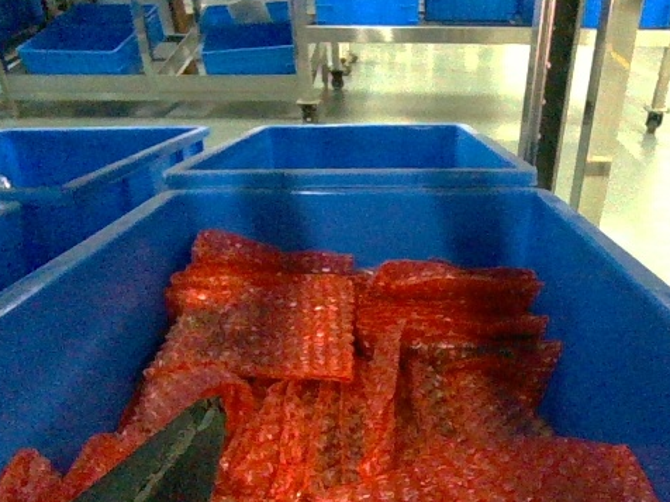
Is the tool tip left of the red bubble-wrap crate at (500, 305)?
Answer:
Yes
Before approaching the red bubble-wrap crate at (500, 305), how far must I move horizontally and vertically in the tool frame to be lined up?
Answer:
Right by 2.7 inches, then down by 6.6 inches
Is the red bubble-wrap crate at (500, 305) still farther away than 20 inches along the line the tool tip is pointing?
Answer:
No
